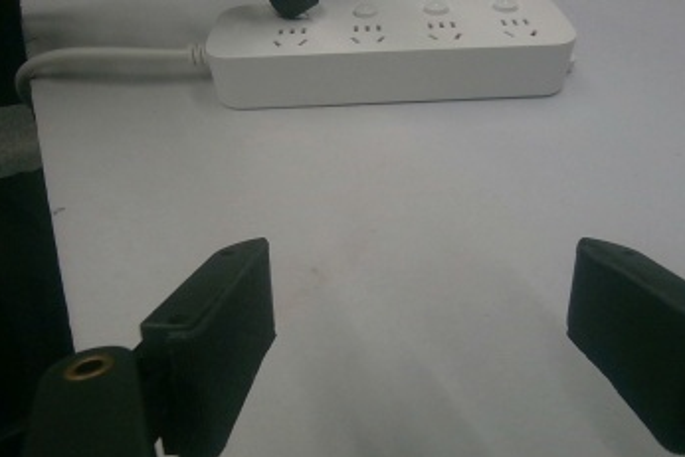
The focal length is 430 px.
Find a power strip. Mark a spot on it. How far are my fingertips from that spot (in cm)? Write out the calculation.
Where the fingertips would meet: pixel (409, 262), depth ≈ 11.2 cm
Power strip: pixel (387, 50), depth ≈ 22.3 cm
Ahead = object depth - fingertip depth = 22.3 - 11.2 = 11.1 cm
Right of the fingertips ≈ -0.3 cm
Down from the fingertips ≈ -10.4 cm
Straight-line distance = √(ahead² + right² + down²) = √(11.1² + (-0.3)² + (-10.4)²) = 15.2 cm
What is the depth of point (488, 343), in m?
0.15
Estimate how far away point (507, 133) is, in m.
0.23
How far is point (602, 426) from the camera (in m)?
0.13
